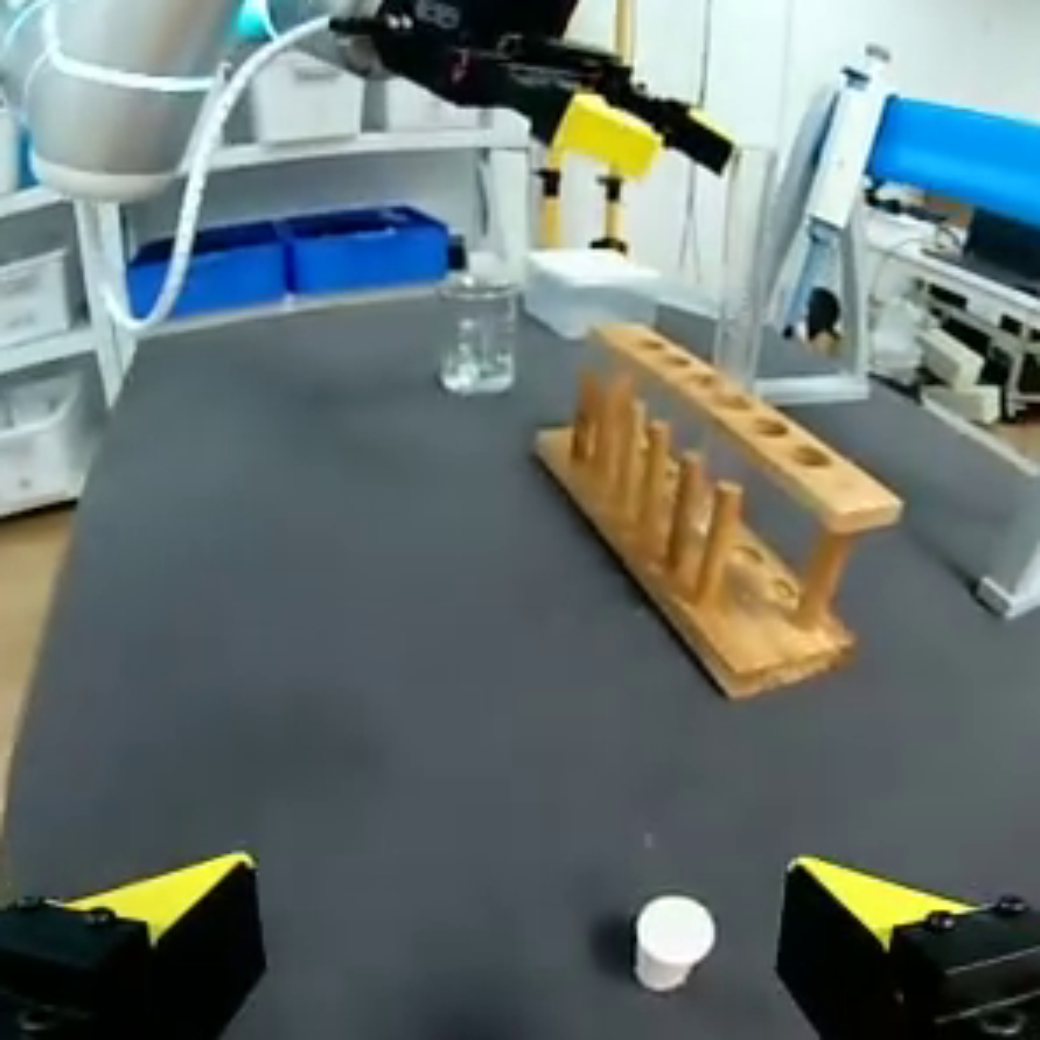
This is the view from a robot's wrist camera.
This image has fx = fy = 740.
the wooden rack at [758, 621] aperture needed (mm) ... 105
